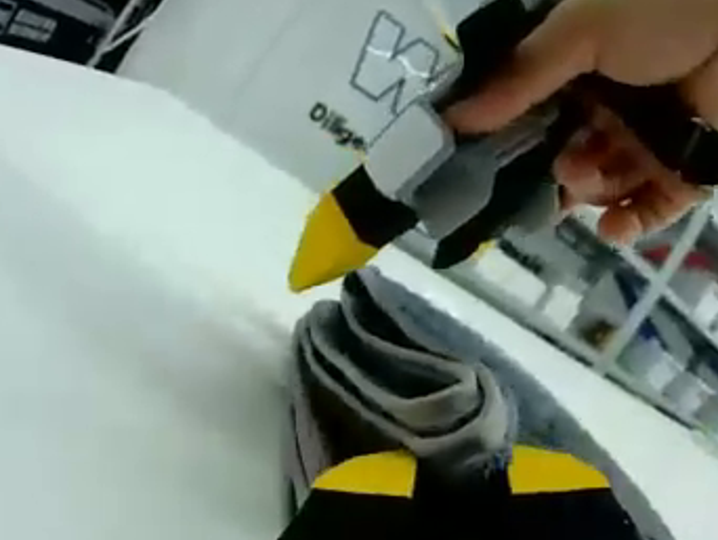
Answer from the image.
Prompt: At what distance from the camera does the surface at x=603, y=368 appear? Round it.
Response: Approximately 2.2 meters.

Prompt: Looking at this photo, what's the depth of the surface at x=297, y=70? Round it.
Response: Approximately 2.3 meters.

Prompt: Compared with the surface at x=679, y=248, is the surface at x=213, y=366 farther from the camera? Yes or no?
Response: No.

Prompt: Could you estimate how far the surface at x=326, y=122 is from the camera? Round it.
Response: Approximately 2.4 meters.

